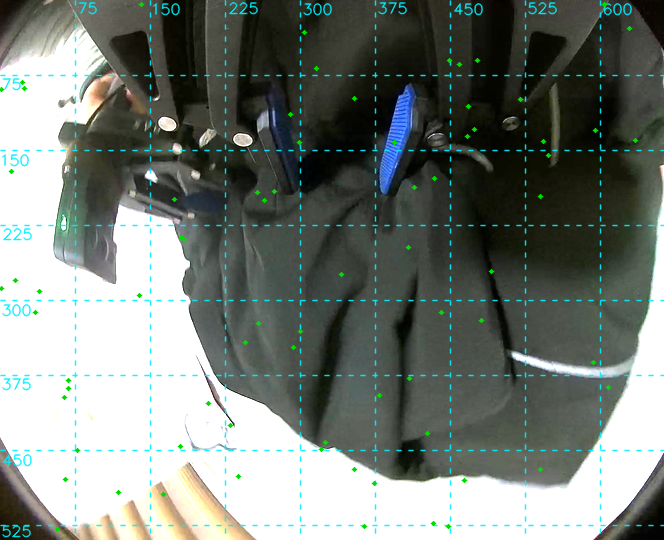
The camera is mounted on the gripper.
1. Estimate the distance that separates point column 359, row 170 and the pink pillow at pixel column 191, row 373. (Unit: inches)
32.9 inches.
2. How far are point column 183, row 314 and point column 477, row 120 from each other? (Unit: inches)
28.6 inches.
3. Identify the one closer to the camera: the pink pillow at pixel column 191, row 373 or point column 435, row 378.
Point column 435, row 378.
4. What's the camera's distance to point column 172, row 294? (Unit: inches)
24.1 inches.
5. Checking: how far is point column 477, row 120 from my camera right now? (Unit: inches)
2.6 inches.
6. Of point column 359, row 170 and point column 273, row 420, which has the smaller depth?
Point column 359, row 170.
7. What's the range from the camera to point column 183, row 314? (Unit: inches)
23.3 inches.
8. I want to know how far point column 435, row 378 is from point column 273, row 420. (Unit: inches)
19.9 inches.
